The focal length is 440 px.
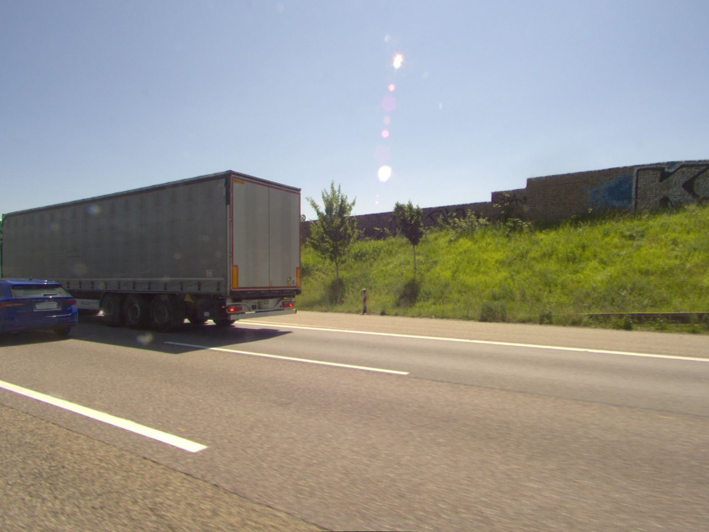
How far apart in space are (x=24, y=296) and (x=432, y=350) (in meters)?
9.20

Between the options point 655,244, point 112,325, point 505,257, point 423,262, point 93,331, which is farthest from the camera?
point 423,262

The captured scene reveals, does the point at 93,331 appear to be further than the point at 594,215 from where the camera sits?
No

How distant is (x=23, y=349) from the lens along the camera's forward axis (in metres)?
9.11

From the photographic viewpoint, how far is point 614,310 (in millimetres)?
15149

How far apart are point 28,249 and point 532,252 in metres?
21.3

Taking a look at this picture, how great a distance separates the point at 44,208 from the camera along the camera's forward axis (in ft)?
52.8

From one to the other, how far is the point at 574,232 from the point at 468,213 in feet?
21.3

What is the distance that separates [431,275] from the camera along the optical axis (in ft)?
72.4

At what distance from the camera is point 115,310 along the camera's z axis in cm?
1354

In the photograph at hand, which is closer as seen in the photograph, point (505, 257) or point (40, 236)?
point (40, 236)

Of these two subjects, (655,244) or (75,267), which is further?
(655,244)

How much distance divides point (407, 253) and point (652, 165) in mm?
12658

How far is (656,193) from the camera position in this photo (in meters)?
20.4

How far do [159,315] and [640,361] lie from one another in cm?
1156

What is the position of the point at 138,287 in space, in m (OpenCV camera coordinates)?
(-6.17, 0.58, 12.59)

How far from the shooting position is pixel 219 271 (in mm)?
10657

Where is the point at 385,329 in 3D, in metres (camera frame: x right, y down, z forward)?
(0.91, 1.78, 12.59)

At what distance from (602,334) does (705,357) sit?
344 cm

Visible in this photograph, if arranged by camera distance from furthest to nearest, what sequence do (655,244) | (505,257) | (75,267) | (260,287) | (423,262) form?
(423,262) > (505,257) > (655,244) > (75,267) > (260,287)

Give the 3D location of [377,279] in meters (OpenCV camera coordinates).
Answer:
(1.30, 0.72, 24.10)

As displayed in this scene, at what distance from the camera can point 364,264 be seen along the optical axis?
2634cm

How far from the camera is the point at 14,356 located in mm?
8419
